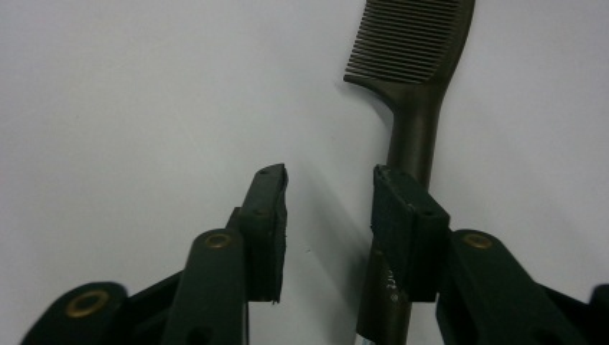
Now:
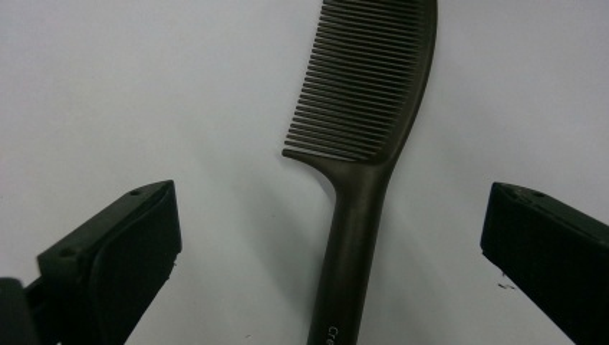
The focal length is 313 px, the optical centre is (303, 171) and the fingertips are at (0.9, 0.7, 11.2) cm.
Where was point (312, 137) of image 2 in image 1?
[370, 64]
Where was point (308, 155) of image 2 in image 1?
[367, 80]
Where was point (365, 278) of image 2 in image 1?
[427, 179]
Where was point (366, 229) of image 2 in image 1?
[426, 139]
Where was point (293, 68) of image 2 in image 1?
[354, 7]
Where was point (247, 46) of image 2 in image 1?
out of view
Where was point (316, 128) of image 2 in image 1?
[374, 57]
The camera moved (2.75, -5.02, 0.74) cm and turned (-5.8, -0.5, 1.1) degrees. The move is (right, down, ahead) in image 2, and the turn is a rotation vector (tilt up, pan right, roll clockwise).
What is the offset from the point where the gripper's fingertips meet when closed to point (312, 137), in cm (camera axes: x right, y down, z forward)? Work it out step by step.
Match in image 1: (370, 64)
Lens distortion: small
Corrected for the turn = (370, 64) rotated by (5.8, 0.5, -1.1) degrees = (373, 26)
Disparity in y = 26 - 137 = -111 px
Pixels from centre = 26 - 171 = -145 px
Depth = (focal length × move down - pixels from centre × move ahead) / disparity = (313 × (-5.02) - (-145) × 0.74) / (-111) = (-1571.26 - (-107.3)) / (-111) = -1463.96 / (-111) = 13.2 cm
Right of the camera = (x - centre x) × depth / focal length = (312 - 303) × 13.2 / 313 = 0.4 cm
Down from the camera = (y - centre y) × depth / focal length = (137 - 171) × 13.2 / 313 = -1.4 cm
From the fingertips = (right, down, depth) - fingertips = (0.4, -1.4, 13.2) - (0.9, 0.7, 11.2) = (-0.5, -2.1, 2.0) cm
Between the fingers? no
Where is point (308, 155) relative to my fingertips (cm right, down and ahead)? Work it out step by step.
Match in image 1: (367, 80)
Lens distortion: small
Corrected for the turn = (367, 80) rotated by (5.8, 0.5, -1.1) degrees = (370, 43)
Disparity in y = 43 - 155 = -112 px
Pixels from centre = 43 - 171 = -128 px
Depth = (focal length × move down - pixels from centre × move ahead) / disparity = (313 × (-5.02) - (-128) × 0.74) / (-112) = (-1571.26 - (-94.72)) / (-112) = -1476.54 / (-112) = 13.2 cm
Right of the camera = (x - centre x) × depth / focal length = (308 - 303) × 13.2 / 313 = 0.2 cm
Down from the camera = (y - centre y) × depth / focal length = (155 - 171) × 13.2 / 313 = -0.7 cm
From the fingertips = (right, down, depth) - fingertips = (0.2, -0.7, 13.2) - (0.9, 0.7, 11.2) = (-0.7, -1.4, 2.0) cm
Between the fingers? no
